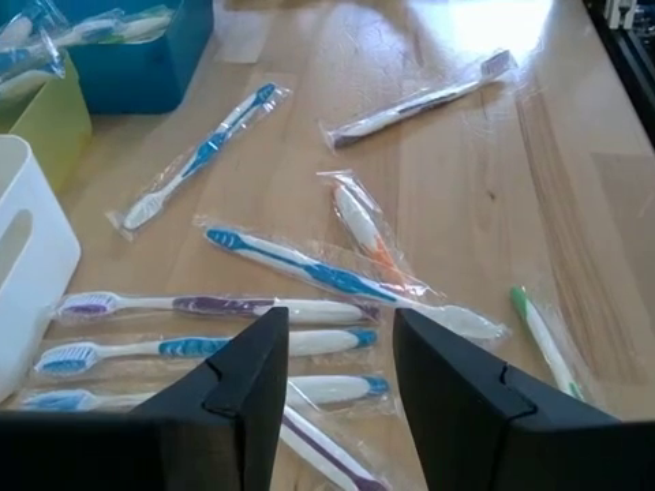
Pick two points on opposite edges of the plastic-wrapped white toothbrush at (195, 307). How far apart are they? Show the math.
Physical size ≈ 18.6 cm
Opposite edges: (58, 307), (377, 309)
Apparent size = √((377 - 58)² + (309 - 307)²) = 319 px
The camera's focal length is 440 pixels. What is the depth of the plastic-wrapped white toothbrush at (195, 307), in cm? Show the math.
Depth = focal length × physical size / apparent size = 440 × 18.6 / 319 = 25.7 cm
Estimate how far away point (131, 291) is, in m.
0.274
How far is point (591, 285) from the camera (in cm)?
26.0
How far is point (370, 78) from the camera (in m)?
0.403
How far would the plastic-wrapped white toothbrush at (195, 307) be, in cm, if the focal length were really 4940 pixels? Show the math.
Depth = focal length × physical size / apparent size = 4940 × 18.6 / 319 = 288.0 cm
